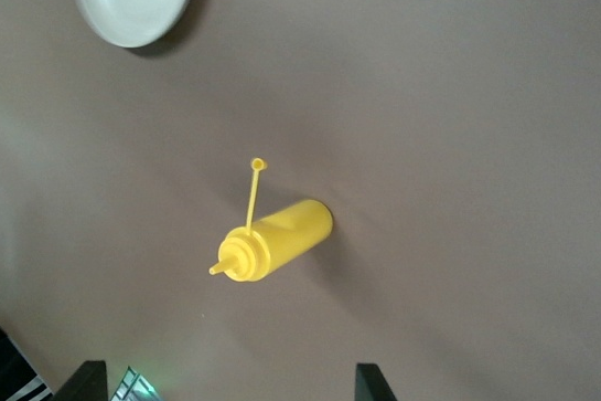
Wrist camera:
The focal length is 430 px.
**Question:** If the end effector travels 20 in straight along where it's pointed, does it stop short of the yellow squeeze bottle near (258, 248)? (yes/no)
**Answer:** No.

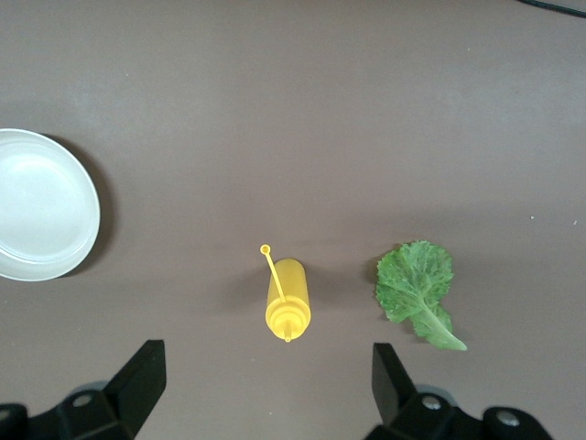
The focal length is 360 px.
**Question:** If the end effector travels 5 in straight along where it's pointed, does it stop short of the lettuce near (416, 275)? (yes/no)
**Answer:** Yes.

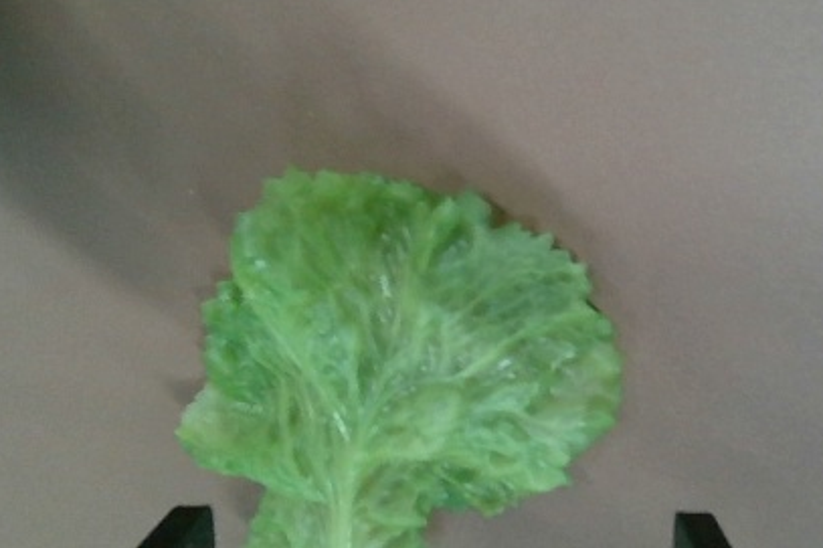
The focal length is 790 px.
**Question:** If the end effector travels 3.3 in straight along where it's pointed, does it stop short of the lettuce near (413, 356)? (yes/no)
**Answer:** No.

